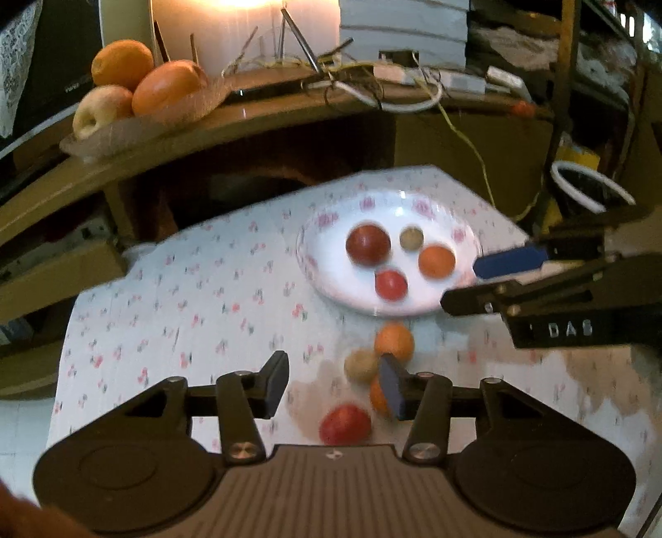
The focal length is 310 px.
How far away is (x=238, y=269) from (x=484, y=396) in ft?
0.923

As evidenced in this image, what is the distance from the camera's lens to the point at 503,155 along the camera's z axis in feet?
1.626

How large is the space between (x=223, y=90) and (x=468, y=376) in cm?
38.4

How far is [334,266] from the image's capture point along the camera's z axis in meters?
0.298

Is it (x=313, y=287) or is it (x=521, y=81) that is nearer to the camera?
(x=313, y=287)

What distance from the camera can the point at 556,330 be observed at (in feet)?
0.368

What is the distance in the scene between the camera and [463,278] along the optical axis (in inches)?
10.30

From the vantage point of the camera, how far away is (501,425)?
0.206 ft

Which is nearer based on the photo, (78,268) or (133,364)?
(133,364)

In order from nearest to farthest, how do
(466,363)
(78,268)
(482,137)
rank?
(466,363), (78,268), (482,137)

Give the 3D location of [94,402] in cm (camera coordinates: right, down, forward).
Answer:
(-21.6, 10.5, 20.2)

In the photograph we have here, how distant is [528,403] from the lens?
71 millimetres

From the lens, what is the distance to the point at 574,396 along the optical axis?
190mm

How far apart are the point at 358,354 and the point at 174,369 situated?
0.157 meters

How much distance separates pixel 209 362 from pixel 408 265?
0.680ft

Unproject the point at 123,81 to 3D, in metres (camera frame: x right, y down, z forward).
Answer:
(-0.249, -0.244, 0.240)

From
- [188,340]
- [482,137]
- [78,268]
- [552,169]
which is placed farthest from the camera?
[552,169]

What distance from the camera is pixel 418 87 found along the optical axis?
0.472m

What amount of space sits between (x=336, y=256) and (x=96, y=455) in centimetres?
27.8

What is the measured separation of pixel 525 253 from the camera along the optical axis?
0.176 metres

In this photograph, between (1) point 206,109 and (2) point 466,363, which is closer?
(2) point 466,363

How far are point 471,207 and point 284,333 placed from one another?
0.294 meters

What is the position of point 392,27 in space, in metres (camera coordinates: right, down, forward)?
(0.144, -0.627, 0.538)
